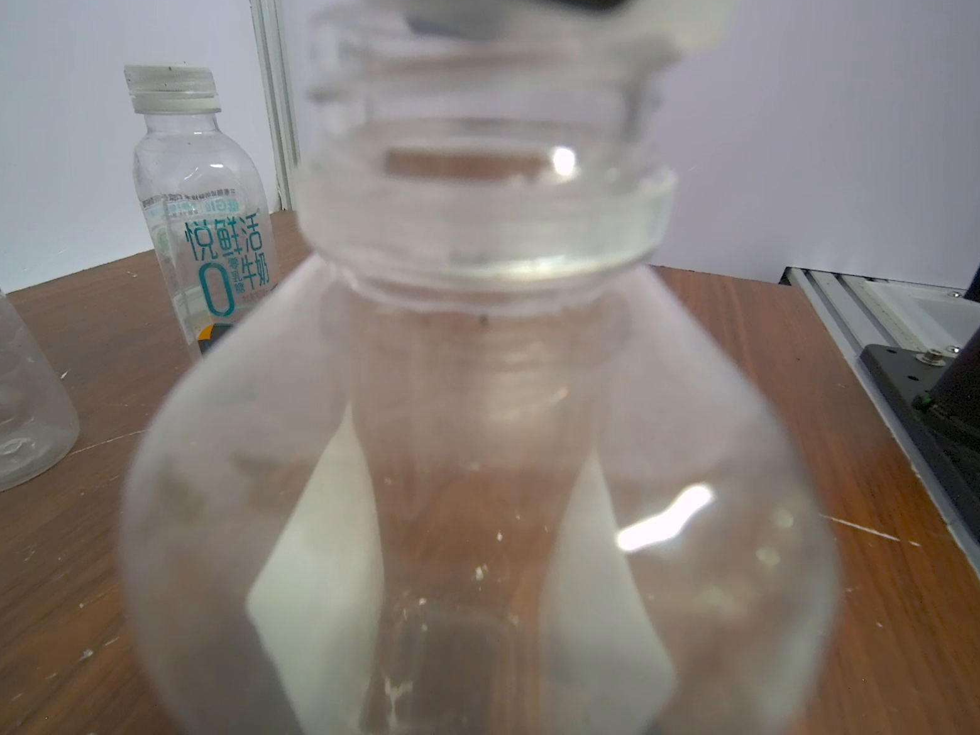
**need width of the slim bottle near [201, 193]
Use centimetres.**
6.3 cm

